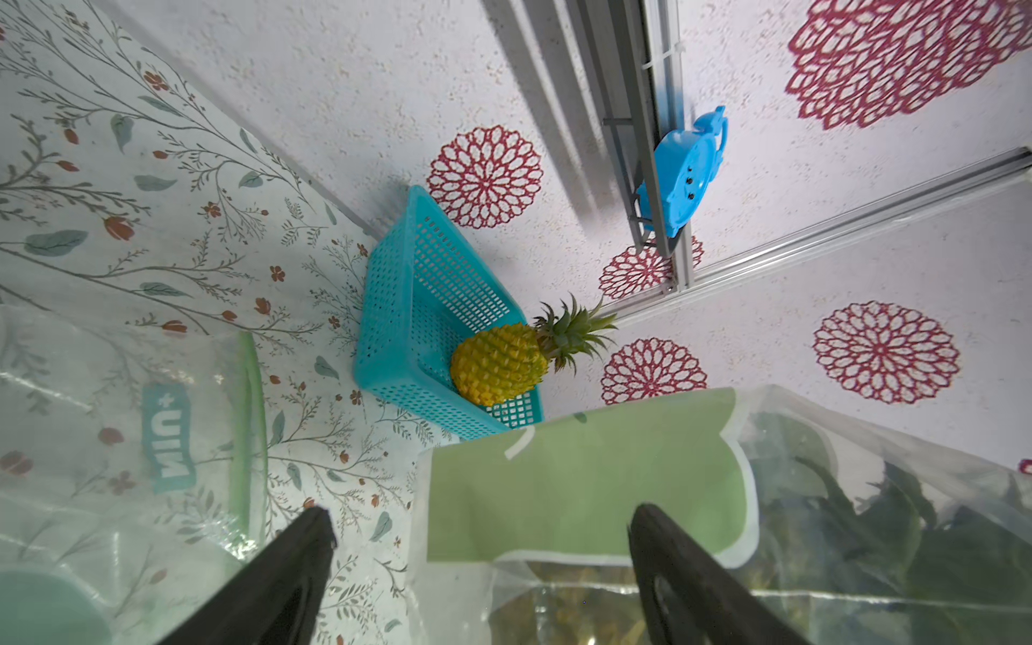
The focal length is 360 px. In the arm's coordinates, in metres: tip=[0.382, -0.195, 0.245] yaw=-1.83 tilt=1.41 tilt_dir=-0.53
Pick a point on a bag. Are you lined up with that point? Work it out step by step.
Bag: pixel (134, 408)
Going straight down, the gripper lands at: (84, 607)
Offset right in the picture ≈ -0.034 m (measured parallel to the ground, though from here the point appears right of the landing spot)
Offset up in the picture ≈ 0.091 m
Picture right, in the arm's axes = (cos(yaw), sin(yaw)) = (cos(-1.83), sin(-1.83)) = (-0.256, -0.967)
Picture up, in the arm's axes = (-sin(yaw), cos(yaw)) = (0.967, -0.256)
Move = offset right × picture right + offset up × picture up = -0.034 × (-0.256, -0.967) + 0.091 × (0.967, -0.256) = (0.097, 0.010) m
New position = tip + move = (0.382, -0.195) + (0.097, 0.010) = (0.479, -0.185) m
Distance to move = √(0.097² + 0.010²) = 0.098 m
Lined up (within 0.02 m)? 0.098 ≥ 0.02, so no
